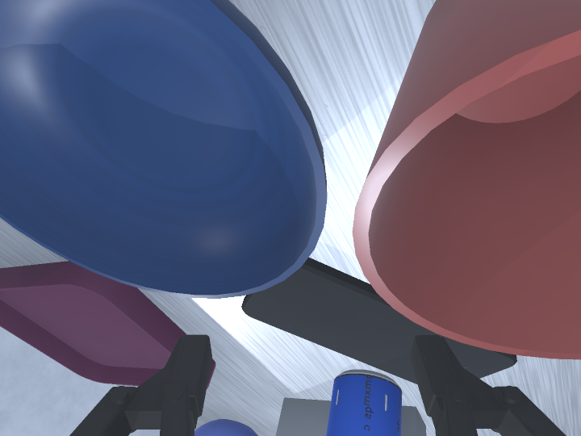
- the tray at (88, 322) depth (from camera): 34.7 cm
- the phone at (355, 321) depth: 24.0 cm
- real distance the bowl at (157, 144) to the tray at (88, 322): 24.2 cm
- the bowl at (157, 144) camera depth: 17.5 cm
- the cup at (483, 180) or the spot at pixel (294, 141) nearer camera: The cup at (483, 180)
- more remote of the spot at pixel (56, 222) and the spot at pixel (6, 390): The spot at pixel (6, 390)
